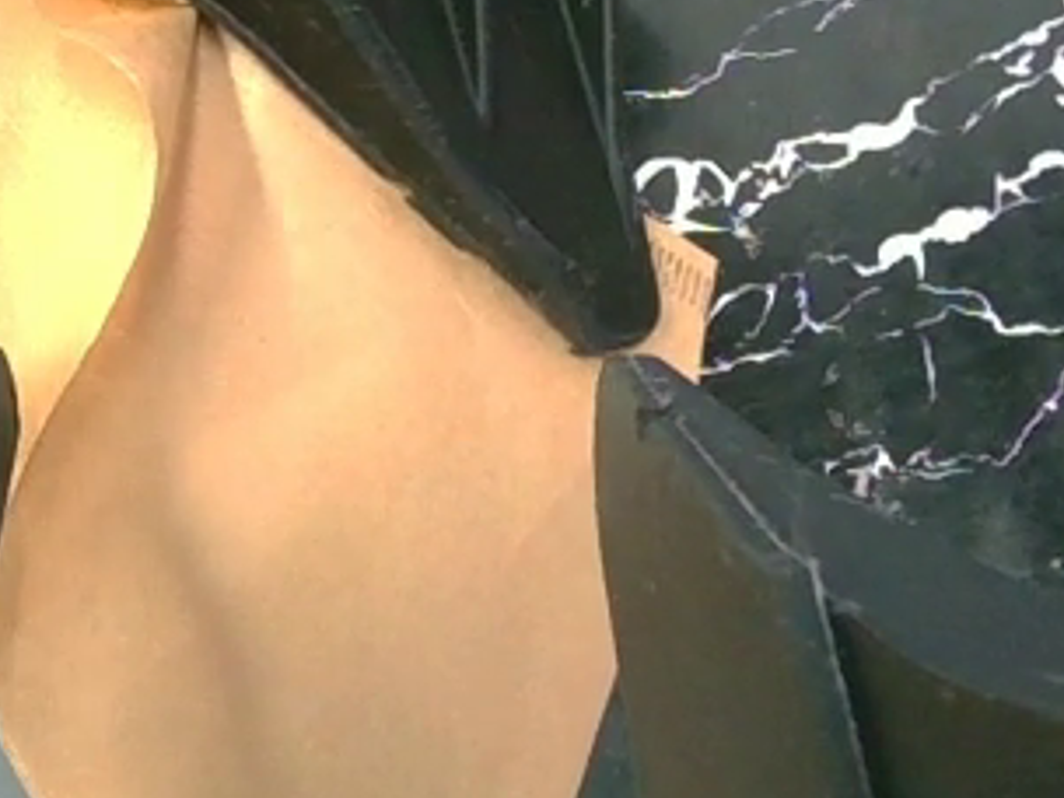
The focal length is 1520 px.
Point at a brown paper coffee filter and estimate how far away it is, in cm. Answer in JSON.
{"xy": [299, 645], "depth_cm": 16.6}
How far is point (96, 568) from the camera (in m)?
0.157
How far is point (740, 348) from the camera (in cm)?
40.6
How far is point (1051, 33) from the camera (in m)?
0.390
